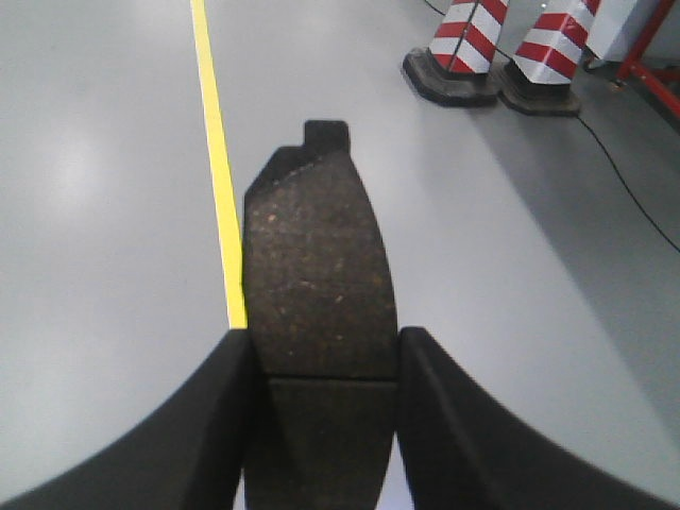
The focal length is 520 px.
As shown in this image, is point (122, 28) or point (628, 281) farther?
point (122, 28)

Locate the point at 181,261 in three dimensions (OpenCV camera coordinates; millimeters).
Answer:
(-368, 77, 1339)

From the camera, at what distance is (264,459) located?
0.119 meters

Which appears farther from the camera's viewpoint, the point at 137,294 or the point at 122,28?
the point at 122,28

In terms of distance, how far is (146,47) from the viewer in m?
1.979

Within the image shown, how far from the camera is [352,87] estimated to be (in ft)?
6.809

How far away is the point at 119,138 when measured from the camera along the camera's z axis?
5.276 ft

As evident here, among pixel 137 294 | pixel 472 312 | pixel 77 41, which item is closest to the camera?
pixel 137 294

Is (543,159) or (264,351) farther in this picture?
(543,159)

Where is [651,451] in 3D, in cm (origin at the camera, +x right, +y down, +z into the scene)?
(77.5, 52.1, 124.7)

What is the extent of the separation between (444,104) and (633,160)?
78.8 cm

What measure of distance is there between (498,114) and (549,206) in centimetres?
53.5

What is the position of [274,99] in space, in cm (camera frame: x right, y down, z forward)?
(-18.6, -48.5, 191.8)

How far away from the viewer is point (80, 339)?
3.772 ft

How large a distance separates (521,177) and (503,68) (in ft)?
2.312

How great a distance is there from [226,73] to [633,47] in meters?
1.842

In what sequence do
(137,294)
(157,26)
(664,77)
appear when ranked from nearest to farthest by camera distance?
1. (137,294)
2. (157,26)
3. (664,77)

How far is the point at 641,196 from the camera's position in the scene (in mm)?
1950

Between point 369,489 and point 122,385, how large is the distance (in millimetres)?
1102

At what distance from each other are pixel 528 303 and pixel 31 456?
1.246 meters

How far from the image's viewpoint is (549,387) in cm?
131.0

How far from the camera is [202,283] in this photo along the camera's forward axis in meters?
1.308

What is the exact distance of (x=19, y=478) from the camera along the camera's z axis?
3.118 feet
